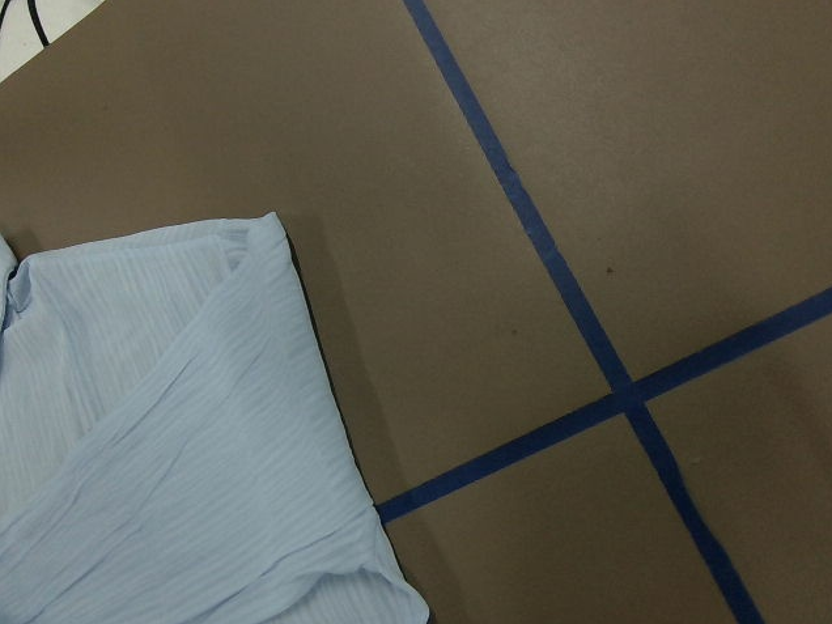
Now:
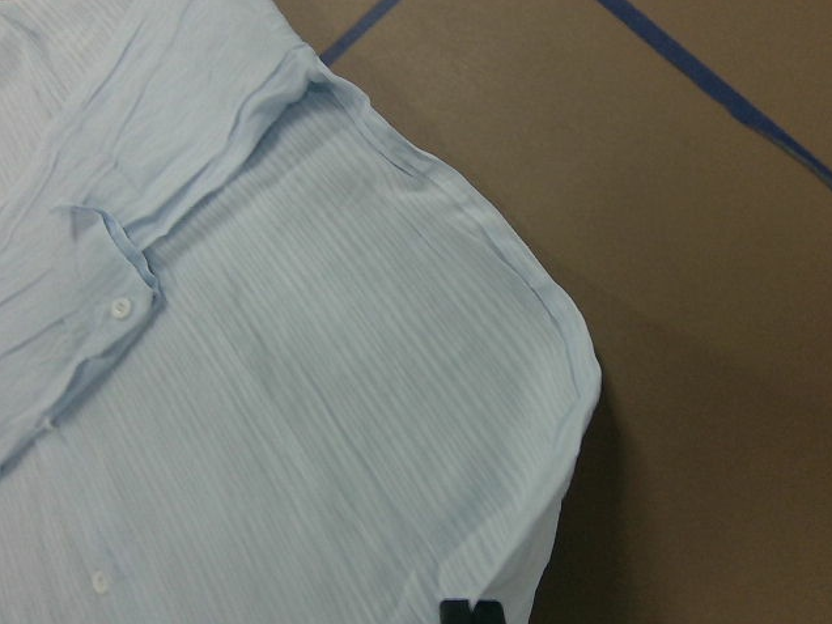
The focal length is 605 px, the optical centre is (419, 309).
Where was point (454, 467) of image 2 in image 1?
out of view
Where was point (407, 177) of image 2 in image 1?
out of view
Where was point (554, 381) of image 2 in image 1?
out of view
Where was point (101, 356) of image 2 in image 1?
out of view
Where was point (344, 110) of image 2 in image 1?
[395, 604]
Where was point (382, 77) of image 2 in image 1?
[446, 572]
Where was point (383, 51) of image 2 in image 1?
[453, 537]
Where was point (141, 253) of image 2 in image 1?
out of view
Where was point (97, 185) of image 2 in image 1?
[117, 548]
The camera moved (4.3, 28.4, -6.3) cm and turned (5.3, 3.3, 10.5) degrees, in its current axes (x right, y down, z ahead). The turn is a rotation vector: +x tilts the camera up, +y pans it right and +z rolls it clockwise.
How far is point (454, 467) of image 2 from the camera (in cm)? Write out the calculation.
Match in image 1: out of view, so can't triangulate
Estimated depth ≈ 28.6 cm
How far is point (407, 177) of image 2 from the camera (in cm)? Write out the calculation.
Match in image 1: out of view, so can't triangulate
Estimated depth ≈ 32.5 cm
